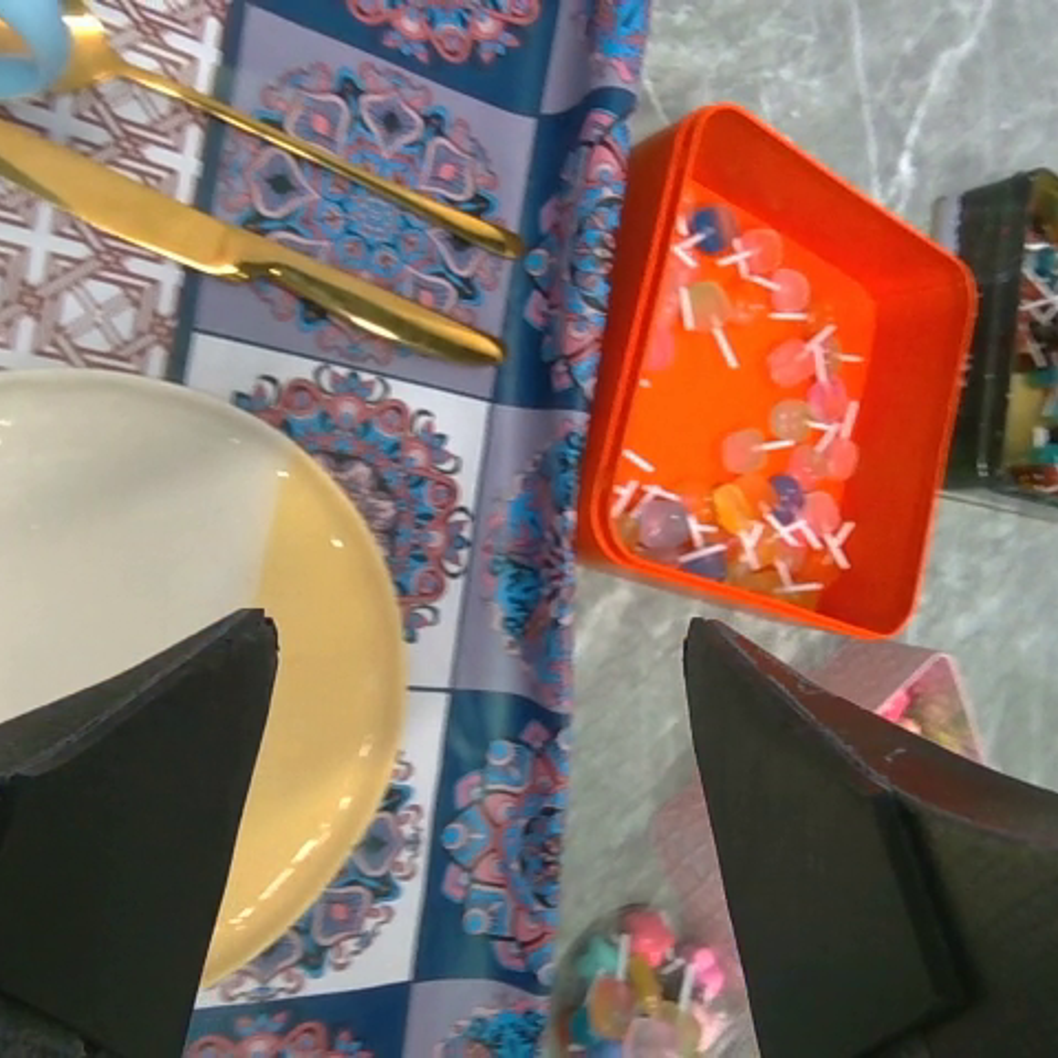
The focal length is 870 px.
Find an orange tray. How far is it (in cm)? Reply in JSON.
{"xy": [900, 298], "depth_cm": 43.9}
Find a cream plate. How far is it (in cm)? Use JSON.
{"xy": [23, 534], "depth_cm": 25.9}
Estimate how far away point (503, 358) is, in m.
0.343
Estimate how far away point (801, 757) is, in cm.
9.2
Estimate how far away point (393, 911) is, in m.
0.334
